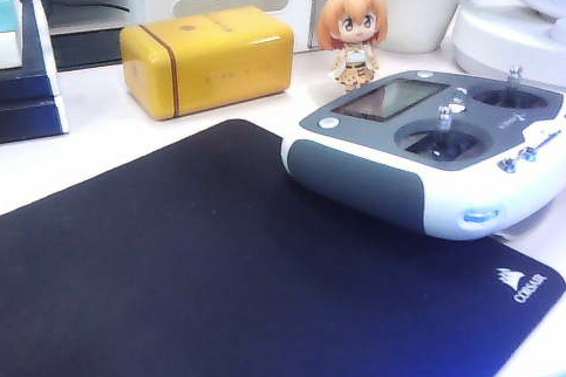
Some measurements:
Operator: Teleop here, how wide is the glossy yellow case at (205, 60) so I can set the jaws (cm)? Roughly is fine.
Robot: 9 cm
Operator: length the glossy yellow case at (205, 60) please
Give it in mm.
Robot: Around 155 mm long.
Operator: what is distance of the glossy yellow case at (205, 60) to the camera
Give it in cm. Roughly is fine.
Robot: Somewhere near 44 cm.
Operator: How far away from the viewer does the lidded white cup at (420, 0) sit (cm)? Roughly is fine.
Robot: The camera is 53 cm from the lidded white cup at (420, 0).
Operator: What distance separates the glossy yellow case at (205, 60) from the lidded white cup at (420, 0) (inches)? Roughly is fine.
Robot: Just about 10 in.
